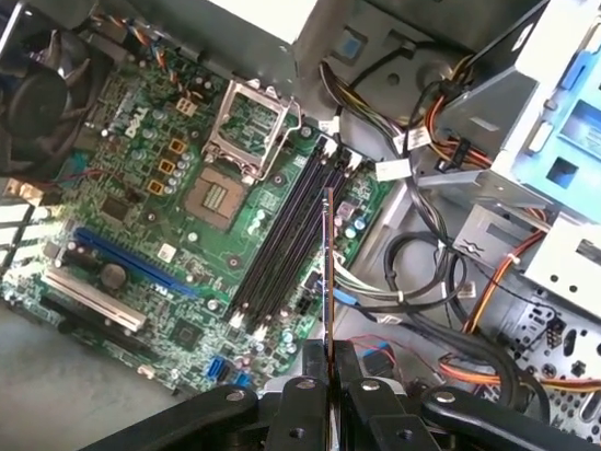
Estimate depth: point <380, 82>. The z-distance from the camera to point <380, 82> is 34.3cm.
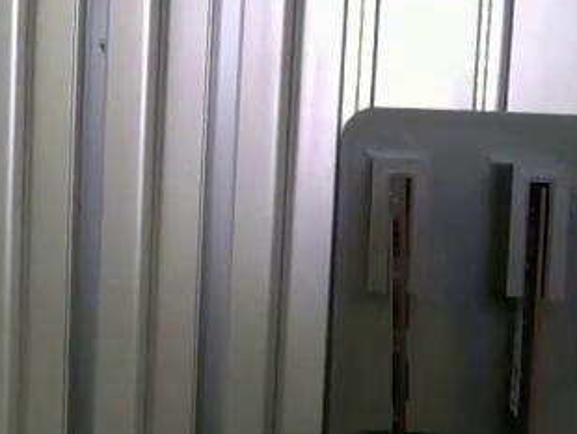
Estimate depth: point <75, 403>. The z-distance from the camera to point <75, 403> is 23.3cm.
